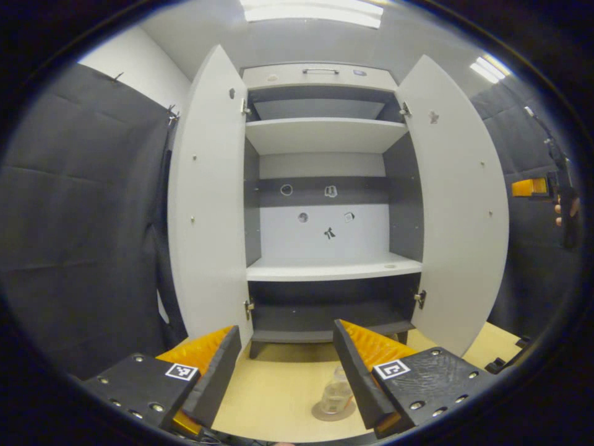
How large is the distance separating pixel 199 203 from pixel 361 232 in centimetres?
62.8

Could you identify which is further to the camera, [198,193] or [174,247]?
[198,193]

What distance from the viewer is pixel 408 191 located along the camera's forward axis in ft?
1.821

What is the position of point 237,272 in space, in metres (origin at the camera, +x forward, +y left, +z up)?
(0.408, 0.129, -0.123)

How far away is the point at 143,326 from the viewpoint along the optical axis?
2.132 feet

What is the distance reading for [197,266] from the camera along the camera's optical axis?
0.251 m

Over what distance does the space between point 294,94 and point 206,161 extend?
0.470 m

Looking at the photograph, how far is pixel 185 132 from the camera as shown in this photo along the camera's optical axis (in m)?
0.217

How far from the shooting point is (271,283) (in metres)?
0.728

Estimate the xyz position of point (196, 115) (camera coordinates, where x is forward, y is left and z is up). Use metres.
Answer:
(0.237, 0.153, 0.192)

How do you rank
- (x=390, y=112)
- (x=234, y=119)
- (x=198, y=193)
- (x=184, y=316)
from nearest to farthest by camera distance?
(x=184, y=316) < (x=198, y=193) < (x=234, y=119) < (x=390, y=112)

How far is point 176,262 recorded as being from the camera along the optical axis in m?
0.206

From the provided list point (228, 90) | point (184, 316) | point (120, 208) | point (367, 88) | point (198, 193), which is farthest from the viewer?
point (120, 208)

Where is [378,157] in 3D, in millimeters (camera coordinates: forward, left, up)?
(738, -343, 312)

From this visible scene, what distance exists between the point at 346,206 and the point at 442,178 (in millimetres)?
419

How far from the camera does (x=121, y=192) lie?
67.7 centimetres

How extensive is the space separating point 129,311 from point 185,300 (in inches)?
33.60

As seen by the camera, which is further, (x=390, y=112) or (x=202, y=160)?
(x=390, y=112)

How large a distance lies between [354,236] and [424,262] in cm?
33.1

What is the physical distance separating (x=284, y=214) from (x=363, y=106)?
1.887 ft

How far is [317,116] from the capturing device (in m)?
0.695

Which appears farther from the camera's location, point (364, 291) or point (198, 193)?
point (364, 291)

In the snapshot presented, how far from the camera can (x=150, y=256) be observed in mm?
815
